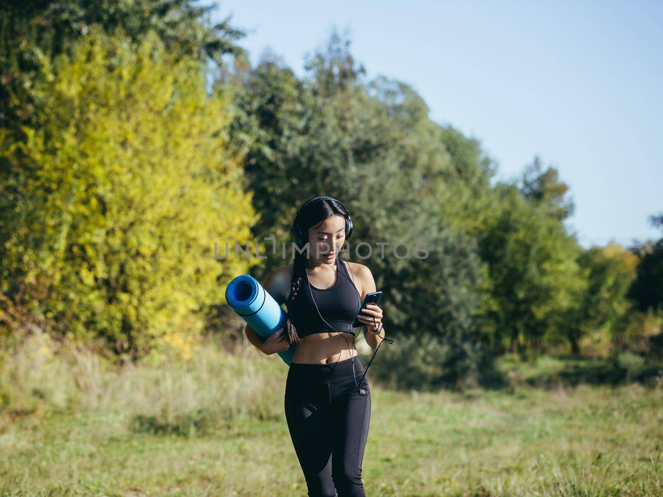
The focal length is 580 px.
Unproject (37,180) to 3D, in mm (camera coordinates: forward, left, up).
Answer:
(11945, 6177, 1427)

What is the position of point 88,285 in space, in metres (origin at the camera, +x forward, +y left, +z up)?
(11.18, 4.77, -0.73)

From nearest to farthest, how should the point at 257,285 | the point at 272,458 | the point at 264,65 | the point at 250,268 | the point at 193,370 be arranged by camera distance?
the point at 257,285 → the point at 272,458 → the point at 193,370 → the point at 250,268 → the point at 264,65

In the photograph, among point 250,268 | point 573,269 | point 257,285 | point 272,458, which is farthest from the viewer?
point 573,269

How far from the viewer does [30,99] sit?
14.0m

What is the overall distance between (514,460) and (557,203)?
47.9 m

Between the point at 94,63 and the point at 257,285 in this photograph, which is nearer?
the point at 257,285

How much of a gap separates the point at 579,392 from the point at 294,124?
12.3 m

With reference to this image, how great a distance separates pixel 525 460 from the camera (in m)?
5.96

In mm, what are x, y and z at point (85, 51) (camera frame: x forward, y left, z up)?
(12415, 5354, 4300)

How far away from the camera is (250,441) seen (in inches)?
296

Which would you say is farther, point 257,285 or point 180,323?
point 180,323

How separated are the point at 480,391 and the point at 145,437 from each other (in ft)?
38.9

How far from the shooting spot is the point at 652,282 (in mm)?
20931

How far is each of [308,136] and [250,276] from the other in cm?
1647

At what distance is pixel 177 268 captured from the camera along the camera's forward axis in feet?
38.5

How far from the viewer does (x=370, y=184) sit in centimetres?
1648

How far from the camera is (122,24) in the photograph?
52.4ft

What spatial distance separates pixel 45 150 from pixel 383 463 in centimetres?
948

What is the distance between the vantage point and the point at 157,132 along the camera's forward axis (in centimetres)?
1187

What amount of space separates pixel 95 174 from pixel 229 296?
920 cm

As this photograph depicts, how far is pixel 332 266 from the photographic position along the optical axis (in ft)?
10.7

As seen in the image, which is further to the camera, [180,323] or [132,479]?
[180,323]
